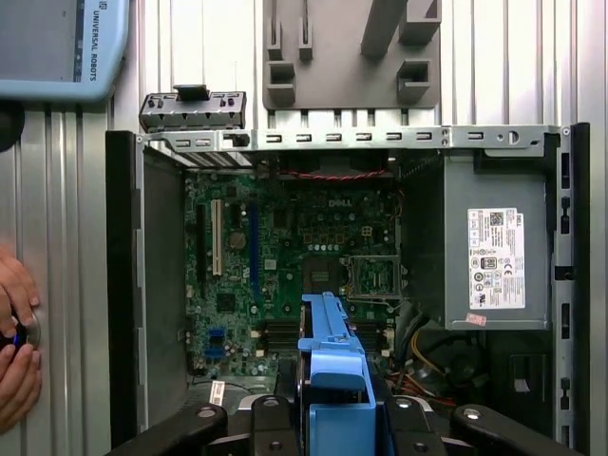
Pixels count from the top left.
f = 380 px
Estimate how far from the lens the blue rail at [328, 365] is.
Roughly 12 cm.
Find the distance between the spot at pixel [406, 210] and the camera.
Roughly 41 cm.
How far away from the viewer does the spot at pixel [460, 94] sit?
Roughly 44 cm.
